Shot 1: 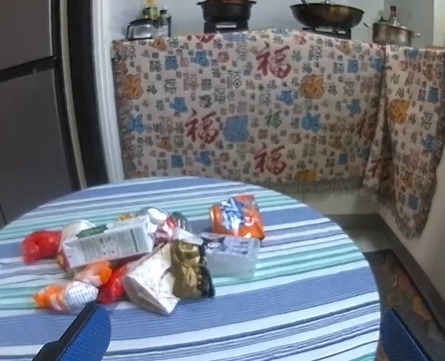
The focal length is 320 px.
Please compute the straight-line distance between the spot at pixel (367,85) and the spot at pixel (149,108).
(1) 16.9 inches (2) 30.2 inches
2

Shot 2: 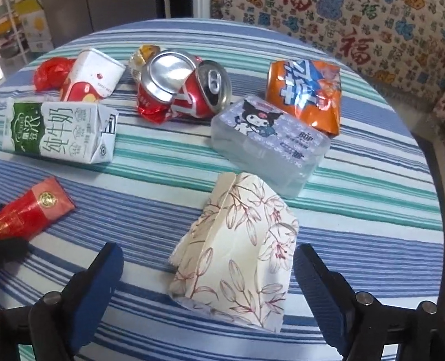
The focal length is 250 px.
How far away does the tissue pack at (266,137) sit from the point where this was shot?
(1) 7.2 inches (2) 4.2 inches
1

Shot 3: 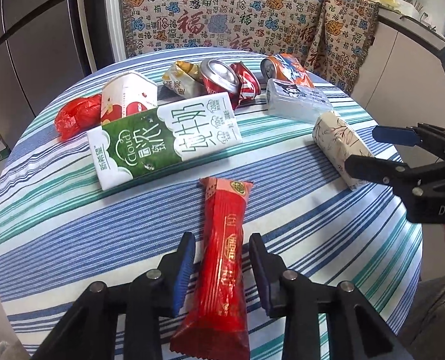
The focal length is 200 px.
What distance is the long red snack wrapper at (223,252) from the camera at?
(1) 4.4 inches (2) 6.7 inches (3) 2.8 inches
1

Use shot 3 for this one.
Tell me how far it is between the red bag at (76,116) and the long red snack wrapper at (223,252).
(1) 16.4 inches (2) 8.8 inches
2

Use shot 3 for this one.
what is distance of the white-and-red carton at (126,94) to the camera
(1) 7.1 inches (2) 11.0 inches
1

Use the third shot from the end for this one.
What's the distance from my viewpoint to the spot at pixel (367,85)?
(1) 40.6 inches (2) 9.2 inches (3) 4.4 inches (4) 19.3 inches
1

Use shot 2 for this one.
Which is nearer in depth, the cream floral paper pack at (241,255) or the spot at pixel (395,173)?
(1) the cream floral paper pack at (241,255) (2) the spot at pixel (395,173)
1

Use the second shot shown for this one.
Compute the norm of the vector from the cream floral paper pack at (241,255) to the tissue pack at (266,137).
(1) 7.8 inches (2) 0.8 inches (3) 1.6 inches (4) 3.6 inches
4

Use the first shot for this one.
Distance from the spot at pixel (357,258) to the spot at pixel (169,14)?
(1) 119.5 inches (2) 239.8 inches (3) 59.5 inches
3

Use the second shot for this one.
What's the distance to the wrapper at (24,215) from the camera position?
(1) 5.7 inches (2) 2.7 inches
1

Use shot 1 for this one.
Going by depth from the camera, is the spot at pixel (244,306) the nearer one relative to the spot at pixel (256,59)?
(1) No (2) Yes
2

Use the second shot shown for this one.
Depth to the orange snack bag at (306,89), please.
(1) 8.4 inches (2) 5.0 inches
1

